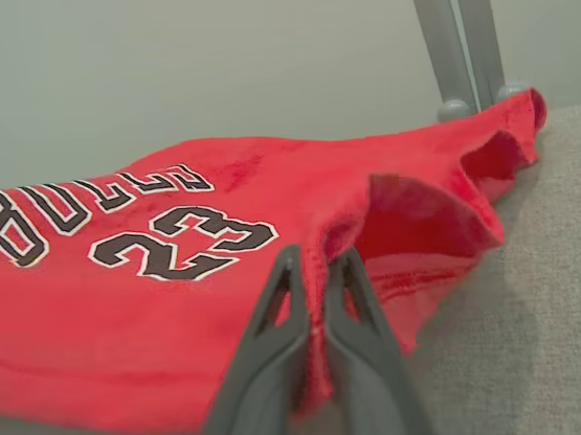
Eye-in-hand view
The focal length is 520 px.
What depth does the camera see the spot at pixel column 359, row 122 at?
0.668 m
Out of the spot at pixel column 166, row 310 and the spot at pixel column 372, row 28, which is closer in?
the spot at pixel column 166, row 310
For the spot at pixel column 550, row 425 and the spot at pixel column 557, row 230, whose distance to the camera is larger?
the spot at pixel column 557, row 230
Quick one: depth of the spot at pixel column 519, row 4?
0.528 m
